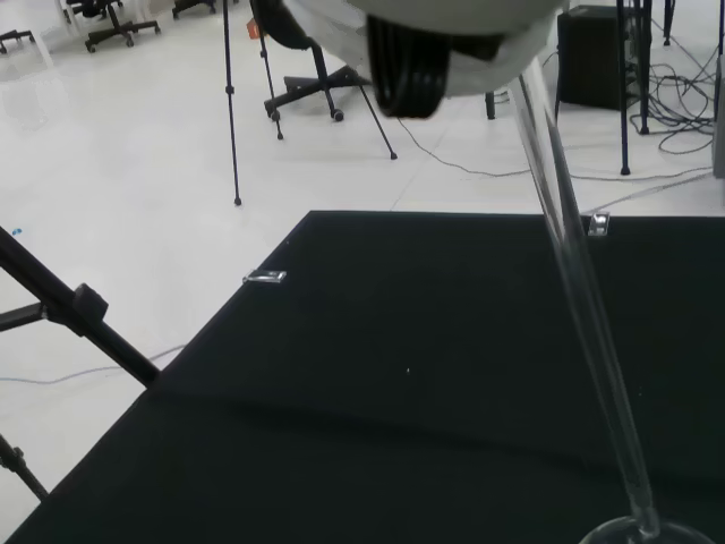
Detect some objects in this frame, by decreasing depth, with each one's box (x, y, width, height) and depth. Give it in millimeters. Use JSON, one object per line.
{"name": "black tripod", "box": [250, 2, 148, 158], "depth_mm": 3444}
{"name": "black office chair", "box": [250, 0, 148, 160], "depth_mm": 2994}
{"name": "black box", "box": [557, 6, 85, 104], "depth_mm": 2693}
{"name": "black cable", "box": [648, 51, 68, 104], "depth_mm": 2661}
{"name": "silver metal clip", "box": [242, 270, 45, 14], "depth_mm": 750}
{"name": "silver metal clip", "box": [588, 213, 21, 24], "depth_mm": 723}
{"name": "black tripod", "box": [0, 228, 160, 271], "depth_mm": 599}

